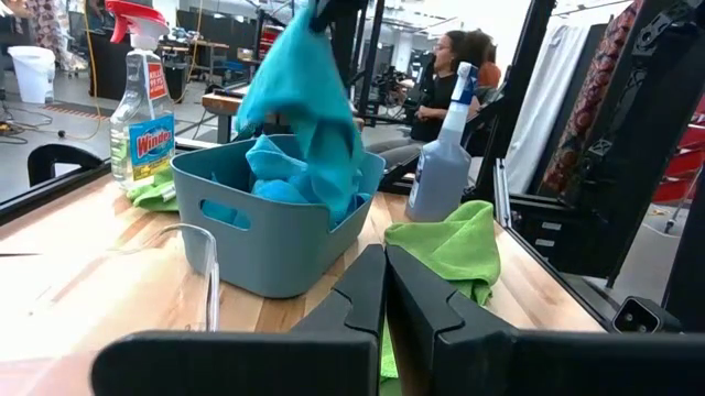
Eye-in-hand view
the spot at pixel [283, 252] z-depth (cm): 36.7
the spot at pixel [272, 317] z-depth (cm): 36.3
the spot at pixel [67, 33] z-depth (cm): 472.5
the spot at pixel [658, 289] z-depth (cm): 246.8
